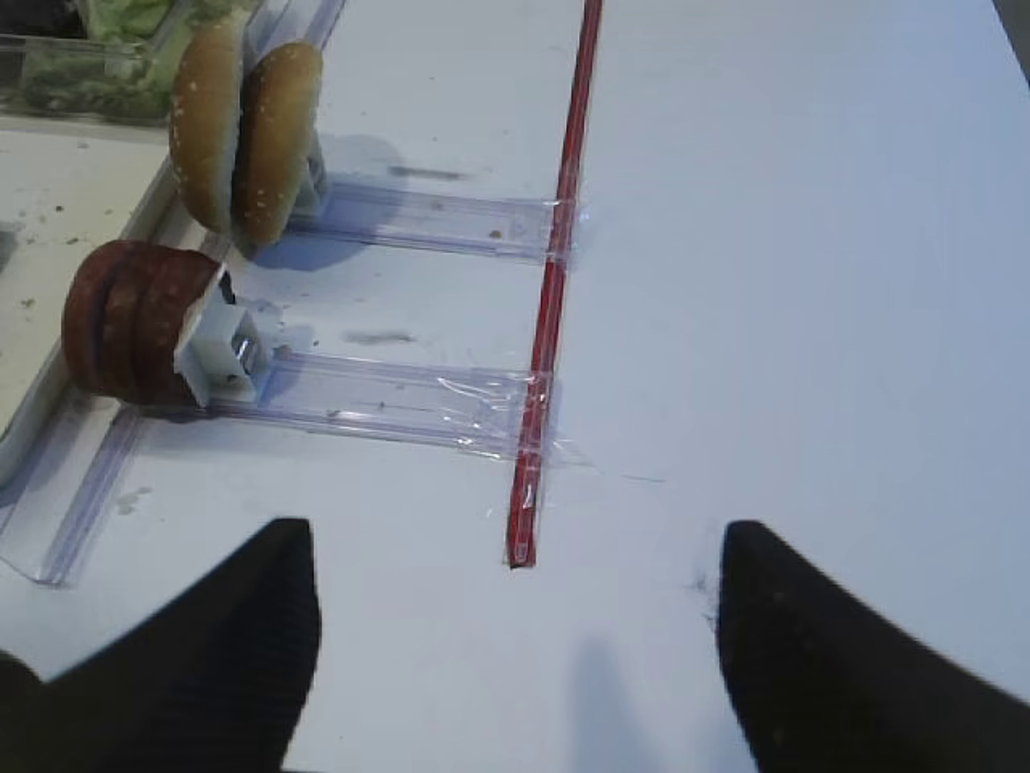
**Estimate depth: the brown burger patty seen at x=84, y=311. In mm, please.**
285 mm

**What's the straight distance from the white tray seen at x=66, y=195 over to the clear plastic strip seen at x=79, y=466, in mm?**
160 mm

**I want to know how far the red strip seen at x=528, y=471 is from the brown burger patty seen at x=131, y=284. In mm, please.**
166 mm

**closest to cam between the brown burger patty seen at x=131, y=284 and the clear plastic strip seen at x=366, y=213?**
the brown burger patty

